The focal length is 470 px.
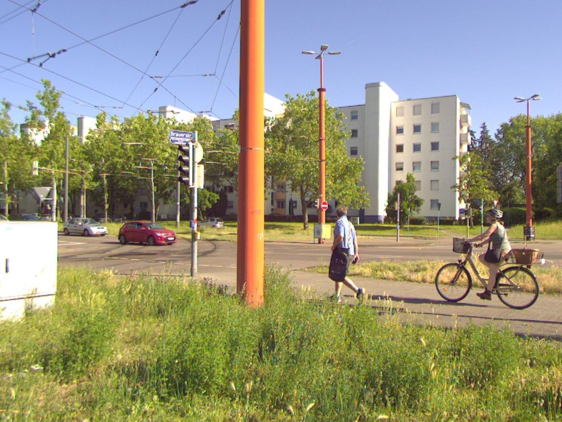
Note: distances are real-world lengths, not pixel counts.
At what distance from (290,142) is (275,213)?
26302 mm

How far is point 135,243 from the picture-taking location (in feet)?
90.0

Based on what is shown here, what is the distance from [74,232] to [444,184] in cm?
5262

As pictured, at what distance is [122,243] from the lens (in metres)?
27.5

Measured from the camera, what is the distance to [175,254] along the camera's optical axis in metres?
20.0

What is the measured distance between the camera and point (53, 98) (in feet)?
148

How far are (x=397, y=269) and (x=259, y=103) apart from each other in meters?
7.03

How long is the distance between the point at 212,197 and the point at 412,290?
67.9m

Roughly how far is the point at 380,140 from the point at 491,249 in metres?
64.3

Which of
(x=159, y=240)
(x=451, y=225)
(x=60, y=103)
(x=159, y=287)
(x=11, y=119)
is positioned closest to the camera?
(x=159, y=287)

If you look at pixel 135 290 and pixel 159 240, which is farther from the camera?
pixel 159 240

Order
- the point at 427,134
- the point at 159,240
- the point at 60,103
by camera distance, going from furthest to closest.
the point at 427,134
the point at 60,103
the point at 159,240

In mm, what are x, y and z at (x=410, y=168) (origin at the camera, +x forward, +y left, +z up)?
(72368, -19831, 6257)

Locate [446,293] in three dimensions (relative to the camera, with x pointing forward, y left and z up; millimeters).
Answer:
(8921, -3110, -1490)

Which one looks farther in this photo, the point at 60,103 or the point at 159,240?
the point at 60,103

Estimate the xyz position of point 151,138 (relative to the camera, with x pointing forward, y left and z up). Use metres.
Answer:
(53.38, 14.74, 7.90)

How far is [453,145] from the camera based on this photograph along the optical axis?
229 ft

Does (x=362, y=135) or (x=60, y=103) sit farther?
(x=362, y=135)

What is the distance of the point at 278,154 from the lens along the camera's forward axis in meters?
53.7

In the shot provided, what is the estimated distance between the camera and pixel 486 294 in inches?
333

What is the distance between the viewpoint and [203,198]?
7369cm

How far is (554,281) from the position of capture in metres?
10.4

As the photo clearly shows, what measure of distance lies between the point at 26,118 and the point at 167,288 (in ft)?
140
